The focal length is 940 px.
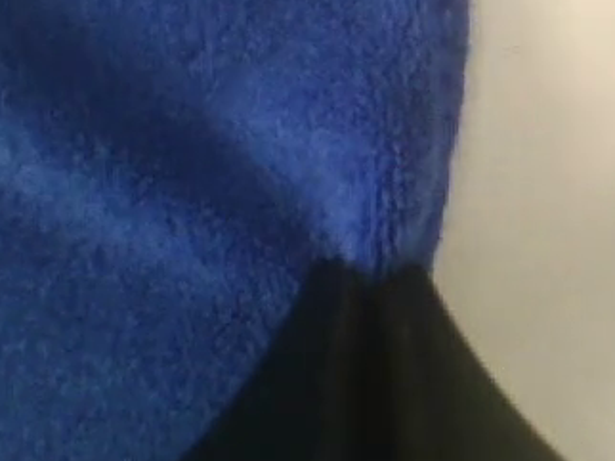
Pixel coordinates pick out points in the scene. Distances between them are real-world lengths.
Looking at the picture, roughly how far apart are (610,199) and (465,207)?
2.3 centimetres

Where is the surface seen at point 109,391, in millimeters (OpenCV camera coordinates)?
(-29, 23, 145)

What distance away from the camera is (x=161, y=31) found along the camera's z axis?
0.14m

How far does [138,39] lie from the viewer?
136mm

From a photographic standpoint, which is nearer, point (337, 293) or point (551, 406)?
point (337, 293)

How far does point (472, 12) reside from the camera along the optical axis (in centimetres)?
13.6

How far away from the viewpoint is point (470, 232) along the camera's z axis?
0.467 ft

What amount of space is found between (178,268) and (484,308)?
46 mm

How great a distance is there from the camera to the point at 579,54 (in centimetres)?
13.8

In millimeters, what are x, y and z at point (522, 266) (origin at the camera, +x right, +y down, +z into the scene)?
(33, 6, 144)

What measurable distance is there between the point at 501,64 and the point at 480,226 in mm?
25

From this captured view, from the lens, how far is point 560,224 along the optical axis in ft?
0.47

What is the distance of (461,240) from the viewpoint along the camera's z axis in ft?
0.47

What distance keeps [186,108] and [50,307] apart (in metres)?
0.04

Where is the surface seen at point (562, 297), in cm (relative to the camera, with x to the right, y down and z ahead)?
(3.9, 1.0, 14.5)

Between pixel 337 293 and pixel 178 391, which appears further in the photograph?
pixel 178 391

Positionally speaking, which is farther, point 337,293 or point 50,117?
point 50,117

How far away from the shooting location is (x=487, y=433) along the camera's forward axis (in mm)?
86

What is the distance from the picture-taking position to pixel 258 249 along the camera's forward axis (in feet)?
0.45

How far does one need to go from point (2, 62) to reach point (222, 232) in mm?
41
